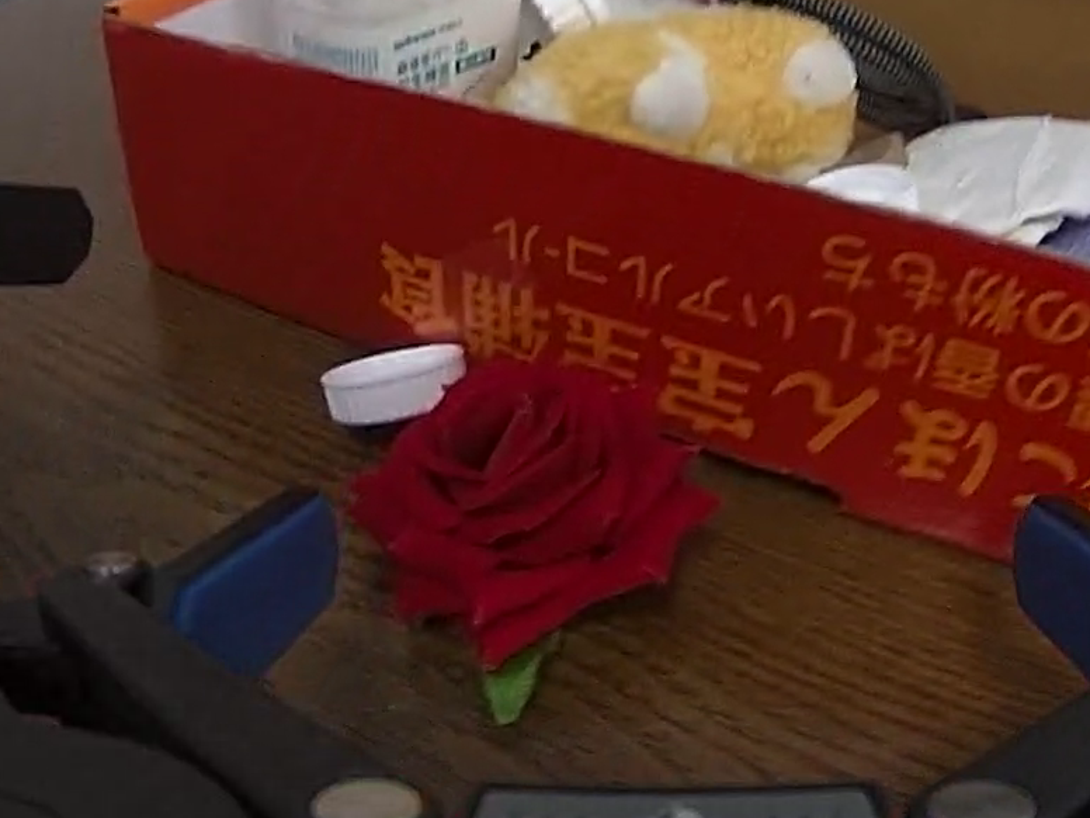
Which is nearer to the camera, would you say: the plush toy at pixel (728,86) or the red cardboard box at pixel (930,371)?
red cardboard box
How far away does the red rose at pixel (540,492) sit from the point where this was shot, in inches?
6.4
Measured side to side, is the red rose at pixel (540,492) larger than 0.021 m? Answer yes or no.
Yes.
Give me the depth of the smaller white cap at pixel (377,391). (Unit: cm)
19.0
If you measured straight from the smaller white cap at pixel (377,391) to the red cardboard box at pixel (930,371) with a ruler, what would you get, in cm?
10.1
